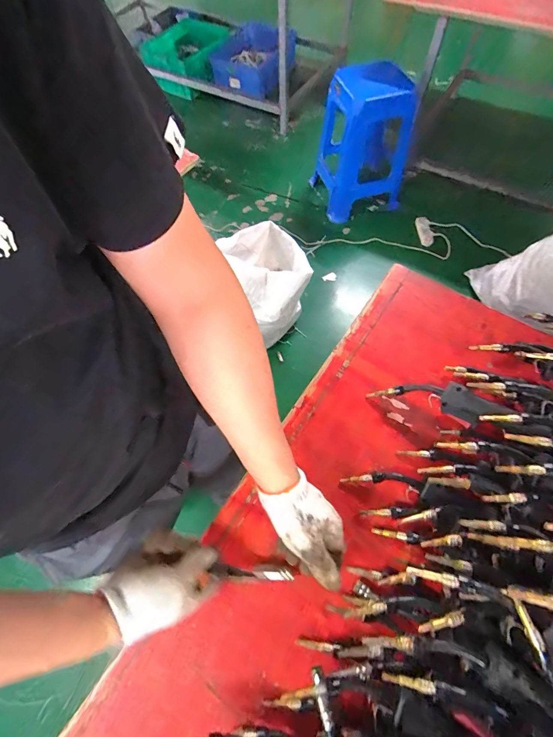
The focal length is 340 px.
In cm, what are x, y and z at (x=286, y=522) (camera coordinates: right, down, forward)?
(1.1, 17.9, 38.9)

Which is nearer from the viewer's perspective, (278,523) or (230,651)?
(278,523)

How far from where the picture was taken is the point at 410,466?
0.539m

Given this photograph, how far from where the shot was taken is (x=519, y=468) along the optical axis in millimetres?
410

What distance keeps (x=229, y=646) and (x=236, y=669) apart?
0.082ft

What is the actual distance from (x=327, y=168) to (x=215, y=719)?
2084 millimetres

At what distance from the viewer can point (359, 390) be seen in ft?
1.972

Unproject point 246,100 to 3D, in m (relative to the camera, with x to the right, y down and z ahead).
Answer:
(-0.195, -1.752, 2.202)

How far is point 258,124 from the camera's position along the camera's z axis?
7.323 feet

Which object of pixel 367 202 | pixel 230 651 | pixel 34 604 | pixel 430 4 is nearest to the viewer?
pixel 34 604

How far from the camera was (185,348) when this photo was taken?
0.342 metres

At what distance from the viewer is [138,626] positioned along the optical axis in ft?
1.217

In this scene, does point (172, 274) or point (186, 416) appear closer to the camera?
point (172, 274)

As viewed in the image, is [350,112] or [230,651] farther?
[350,112]

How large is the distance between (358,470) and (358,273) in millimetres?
1271

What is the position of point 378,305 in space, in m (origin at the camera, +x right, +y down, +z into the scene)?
(0.205, -0.127, 0.673)

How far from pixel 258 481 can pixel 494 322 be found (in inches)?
21.47

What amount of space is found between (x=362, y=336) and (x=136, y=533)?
50.7 cm

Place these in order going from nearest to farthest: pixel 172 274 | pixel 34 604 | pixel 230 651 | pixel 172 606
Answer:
1. pixel 172 274
2. pixel 34 604
3. pixel 172 606
4. pixel 230 651

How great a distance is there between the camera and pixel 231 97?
225.5 centimetres

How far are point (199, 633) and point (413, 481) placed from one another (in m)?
0.366

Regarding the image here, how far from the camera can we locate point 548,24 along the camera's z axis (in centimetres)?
122.4

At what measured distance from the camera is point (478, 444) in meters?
0.454
